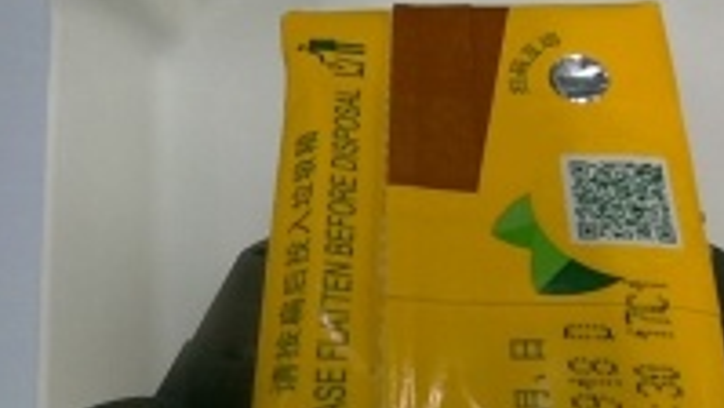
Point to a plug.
This image doesn't seem to have a plug in it.

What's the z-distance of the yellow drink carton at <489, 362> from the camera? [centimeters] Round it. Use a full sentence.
Seen from the camera, the yellow drink carton at <489, 362> lies at a depth of 7 cm.

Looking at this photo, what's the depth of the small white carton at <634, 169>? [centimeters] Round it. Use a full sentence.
This photo doesn't show any small white carton.

